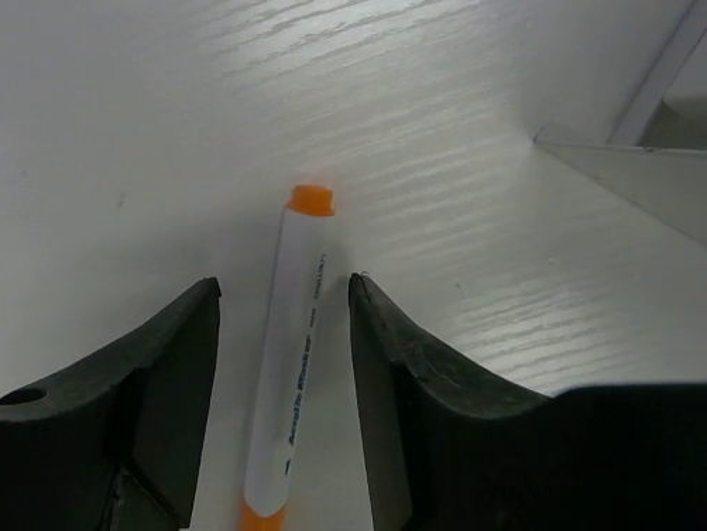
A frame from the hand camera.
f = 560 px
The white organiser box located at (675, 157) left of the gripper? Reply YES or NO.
NO
